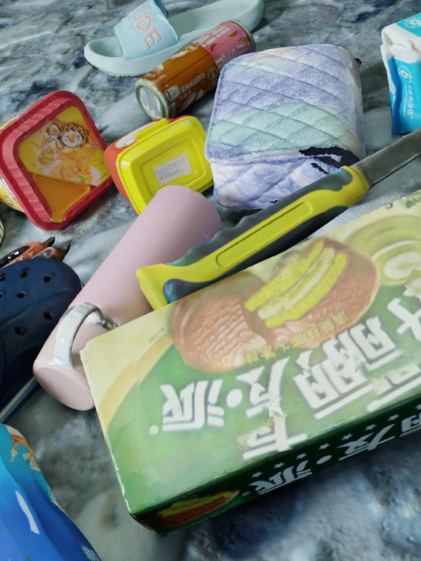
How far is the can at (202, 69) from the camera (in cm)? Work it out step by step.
Edge pixels: (140, 107), (250, 31)
Actual size across the line of sight ~ 15.5 cm
Size in the image = sqrt((250 - 140)**2 + (107 - 31)**2) = 134 px
Focal length ~ 720 px
Distance = focal length * actual size / size in the image = 720 * 15.5 / 134 = 83.3 cm
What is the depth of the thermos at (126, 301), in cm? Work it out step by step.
Edge pixels: (199, 192), (53, 398)
Actual size across the line of sight ~ 19.4 cm
Size in the image = sqrt((199 - 53)**2 + (398 - 192)**2) = 252 px
Distance = focal length * actual size / size in the image = 720 * 19.4 / 252 = 55.4 cm
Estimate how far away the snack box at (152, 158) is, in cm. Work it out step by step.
Edge pixels: (107, 168), (205, 135)
Actual size across the line of sight ~ 9.9 cm
Size in the image = sqrt((205 - 107)**2 + (168 - 135)**2) = 103 px
Distance = focal length * actual size / size in the image = 720 * 9.9 / 103 = 69.2 cm
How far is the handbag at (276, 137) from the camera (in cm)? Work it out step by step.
Edge pixels: (264, 50), (264, 208)
Actual size across the line of sight ~ 14.5 cm
Size in the image = 208 - 50 = 158 px
Distance = focal length * actual size / size in the image = 720 * 14.5 / 158 = 66.1 cm
